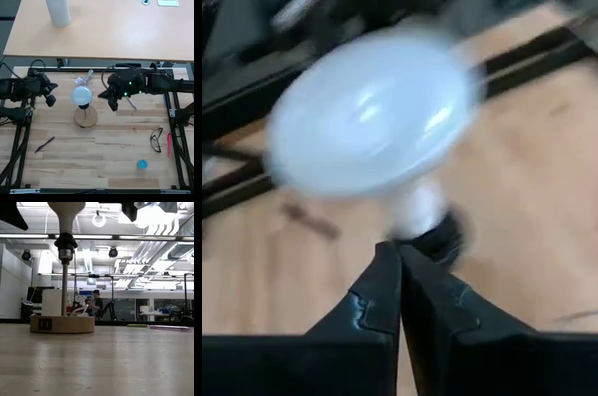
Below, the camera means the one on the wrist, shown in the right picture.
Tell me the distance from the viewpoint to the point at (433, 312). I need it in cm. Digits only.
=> 6.8
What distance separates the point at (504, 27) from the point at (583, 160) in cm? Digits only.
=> 35.3
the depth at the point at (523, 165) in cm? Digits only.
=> 49.8
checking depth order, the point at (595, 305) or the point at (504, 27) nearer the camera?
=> point at (595, 305)
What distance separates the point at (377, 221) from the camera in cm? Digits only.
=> 51.3
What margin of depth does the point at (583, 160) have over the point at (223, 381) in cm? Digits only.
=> 44.4
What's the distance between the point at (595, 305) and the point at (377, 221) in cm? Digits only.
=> 27.7
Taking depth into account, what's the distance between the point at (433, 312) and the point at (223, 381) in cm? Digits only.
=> 4.2
